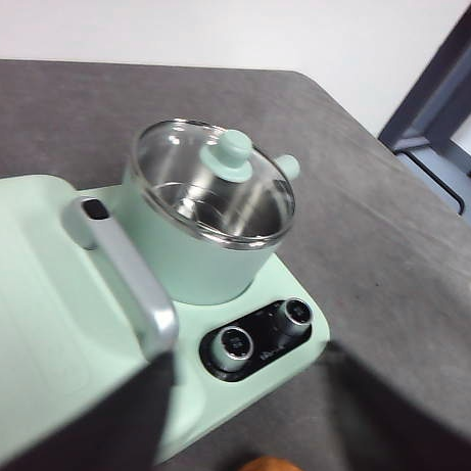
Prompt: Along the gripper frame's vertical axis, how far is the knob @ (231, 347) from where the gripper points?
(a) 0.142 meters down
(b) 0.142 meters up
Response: a

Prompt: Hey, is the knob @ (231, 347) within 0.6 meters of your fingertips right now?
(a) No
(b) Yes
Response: b

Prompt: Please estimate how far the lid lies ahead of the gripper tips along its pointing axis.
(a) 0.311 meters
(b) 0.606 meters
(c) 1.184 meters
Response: a

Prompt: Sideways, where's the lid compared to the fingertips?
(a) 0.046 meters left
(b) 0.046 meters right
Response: a

